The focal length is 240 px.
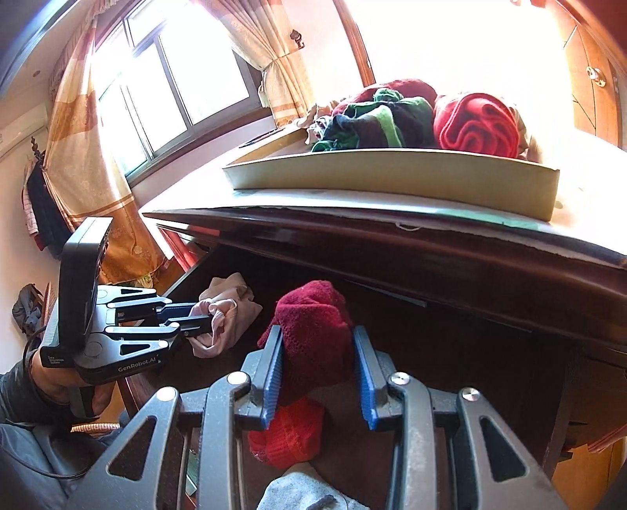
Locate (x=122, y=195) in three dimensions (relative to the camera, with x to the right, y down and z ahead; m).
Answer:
(-1.561, -0.596, 1.403)

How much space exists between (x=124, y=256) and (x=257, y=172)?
2.037 metres

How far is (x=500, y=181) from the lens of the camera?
0.278ft

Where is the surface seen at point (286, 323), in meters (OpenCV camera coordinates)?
(-0.013, 0.024, 0.105)

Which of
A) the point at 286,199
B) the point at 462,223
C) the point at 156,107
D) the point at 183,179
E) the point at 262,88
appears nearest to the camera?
the point at 462,223

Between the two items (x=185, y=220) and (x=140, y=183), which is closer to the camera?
(x=185, y=220)

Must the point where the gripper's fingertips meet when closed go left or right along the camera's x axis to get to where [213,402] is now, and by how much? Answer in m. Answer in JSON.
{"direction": "left", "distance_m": 0.034}

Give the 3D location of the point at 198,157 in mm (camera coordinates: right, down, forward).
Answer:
(-757, -729, 1303)

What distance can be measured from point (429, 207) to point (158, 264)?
2187 millimetres

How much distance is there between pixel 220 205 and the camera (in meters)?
0.201

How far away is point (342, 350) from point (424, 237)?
6.3 centimetres

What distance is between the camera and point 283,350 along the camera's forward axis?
0.103 meters

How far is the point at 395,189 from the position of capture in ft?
0.423

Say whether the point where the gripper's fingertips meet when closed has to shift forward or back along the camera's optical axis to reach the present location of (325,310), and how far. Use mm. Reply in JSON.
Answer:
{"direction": "back", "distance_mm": 25}

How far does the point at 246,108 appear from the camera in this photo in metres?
1.099

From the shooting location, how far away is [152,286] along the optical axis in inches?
67.73

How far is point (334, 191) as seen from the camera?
150 millimetres

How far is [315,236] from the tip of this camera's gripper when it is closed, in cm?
5.8

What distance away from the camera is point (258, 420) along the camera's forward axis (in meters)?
0.063

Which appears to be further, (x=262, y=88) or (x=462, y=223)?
(x=262, y=88)

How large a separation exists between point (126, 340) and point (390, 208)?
197 millimetres

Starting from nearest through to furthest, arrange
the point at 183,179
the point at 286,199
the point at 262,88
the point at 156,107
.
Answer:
the point at 286,199, the point at 183,179, the point at 262,88, the point at 156,107

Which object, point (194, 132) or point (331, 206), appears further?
point (194, 132)

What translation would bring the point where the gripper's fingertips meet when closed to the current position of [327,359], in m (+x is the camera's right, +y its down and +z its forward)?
(0.004, 0.002, -0.030)

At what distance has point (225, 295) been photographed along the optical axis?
0.221 meters

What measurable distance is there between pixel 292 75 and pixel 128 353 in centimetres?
125.6

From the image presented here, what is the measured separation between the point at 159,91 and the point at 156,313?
74.09 inches
